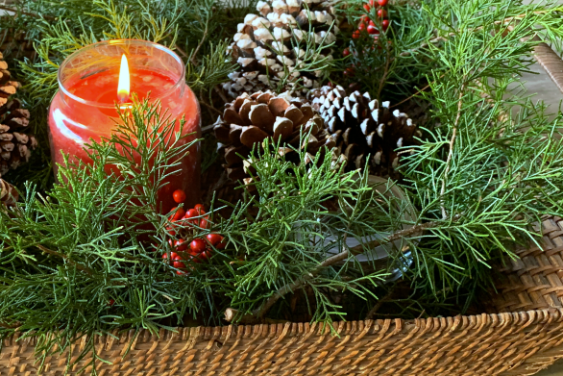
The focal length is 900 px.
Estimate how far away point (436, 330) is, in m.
0.522
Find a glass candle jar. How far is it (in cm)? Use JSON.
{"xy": [105, 105], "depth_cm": 56.5}
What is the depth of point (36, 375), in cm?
55.4
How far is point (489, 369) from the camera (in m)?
0.561
